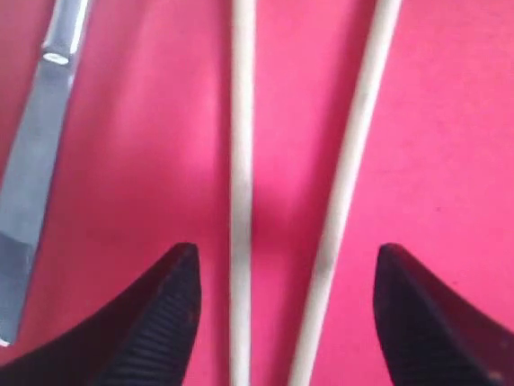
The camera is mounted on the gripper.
- Estimate how far the knife sits to the left or right of the gripper tips. A rough figure will do.
- Left by 88 mm.
- how much up/down does the arm need to go, in the gripper's own frame, to face the knife straight on
A rough figure will do.
- Up by 11 mm.
- How far away along the pointing direction is the knife from the gripper fingertips? A rough figure will do.
- About 35 mm.
